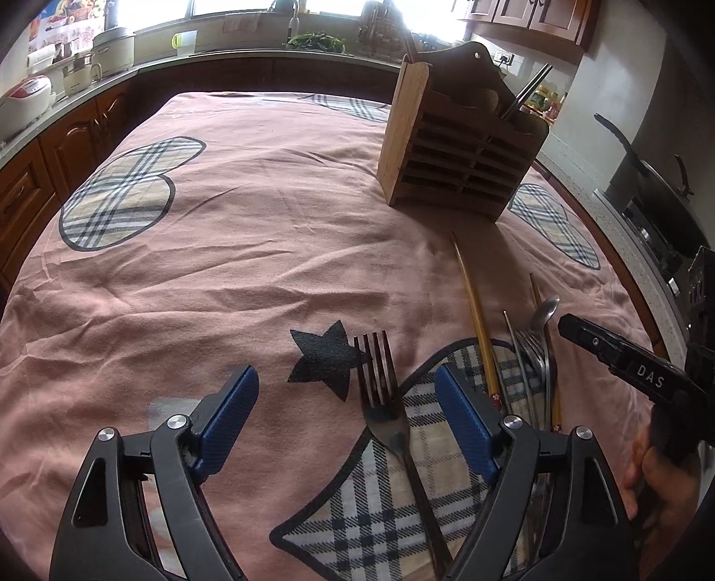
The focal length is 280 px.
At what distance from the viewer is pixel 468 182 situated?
0.784 feet

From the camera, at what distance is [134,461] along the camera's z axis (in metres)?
0.052

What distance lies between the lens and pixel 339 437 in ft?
0.408

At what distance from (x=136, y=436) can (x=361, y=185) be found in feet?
0.877

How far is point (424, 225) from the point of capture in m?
0.240

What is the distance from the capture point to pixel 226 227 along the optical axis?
0.190 metres

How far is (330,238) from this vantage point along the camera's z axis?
0.668 ft

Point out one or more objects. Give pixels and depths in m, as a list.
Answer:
- pink tablecloth [250,250]: 0.180 m
- fork [380,393]: 0.142 m

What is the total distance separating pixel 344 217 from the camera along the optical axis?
0.728ft

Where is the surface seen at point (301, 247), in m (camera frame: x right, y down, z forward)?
(-0.030, -0.032, 0.191)

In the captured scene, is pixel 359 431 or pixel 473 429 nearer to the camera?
pixel 473 429

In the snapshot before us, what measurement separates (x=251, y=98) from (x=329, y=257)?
0.455m

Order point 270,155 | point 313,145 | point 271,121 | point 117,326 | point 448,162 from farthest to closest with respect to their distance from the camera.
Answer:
point 271,121 > point 313,145 > point 270,155 > point 448,162 > point 117,326

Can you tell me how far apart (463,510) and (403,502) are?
0.039m

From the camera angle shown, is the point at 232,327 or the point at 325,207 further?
the point at 325,207

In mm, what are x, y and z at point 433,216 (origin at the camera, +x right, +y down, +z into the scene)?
(87, -74, 252)

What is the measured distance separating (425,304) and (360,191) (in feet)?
0.436

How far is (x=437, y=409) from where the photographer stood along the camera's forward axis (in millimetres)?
142
